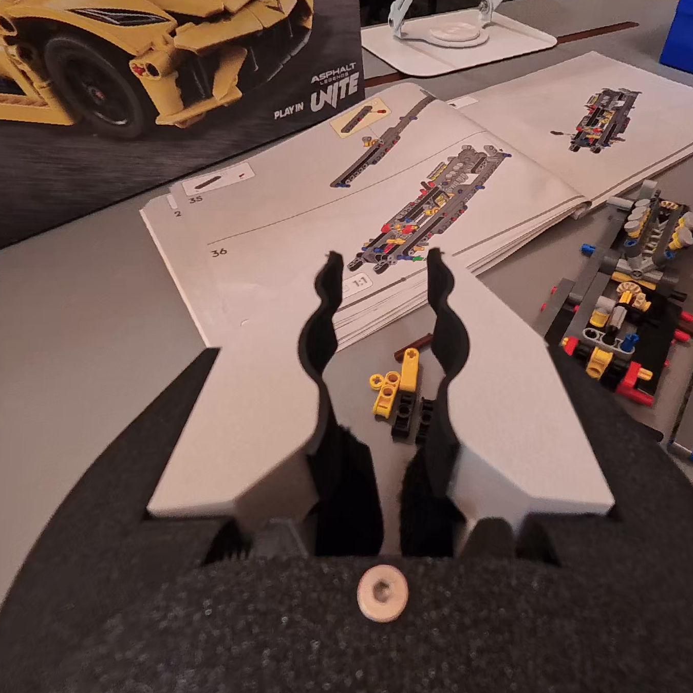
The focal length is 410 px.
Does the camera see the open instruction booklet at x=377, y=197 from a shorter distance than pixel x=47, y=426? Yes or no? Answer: no
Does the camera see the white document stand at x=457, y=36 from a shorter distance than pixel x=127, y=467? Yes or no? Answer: no
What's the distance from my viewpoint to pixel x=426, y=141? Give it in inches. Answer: 12.2 in
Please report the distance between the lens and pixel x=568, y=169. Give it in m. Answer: 0.298 m
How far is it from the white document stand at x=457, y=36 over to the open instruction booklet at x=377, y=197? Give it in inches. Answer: 13.1 in
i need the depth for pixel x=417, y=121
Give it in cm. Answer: 31.9 cm
